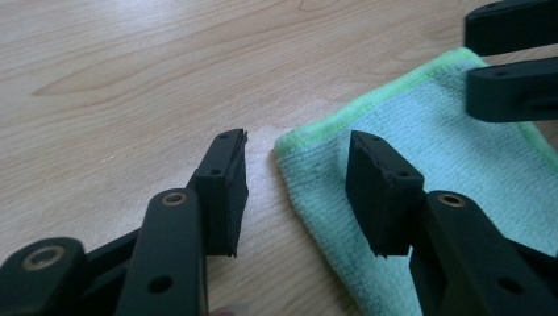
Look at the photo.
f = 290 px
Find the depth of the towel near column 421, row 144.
115 millimeters
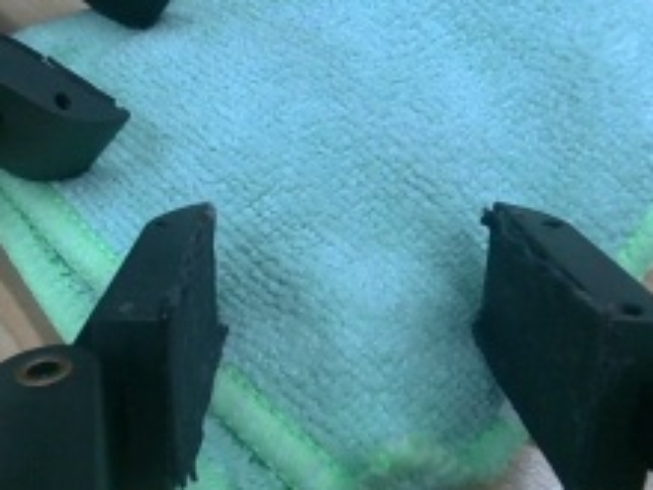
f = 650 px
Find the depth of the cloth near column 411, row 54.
121 millimeters
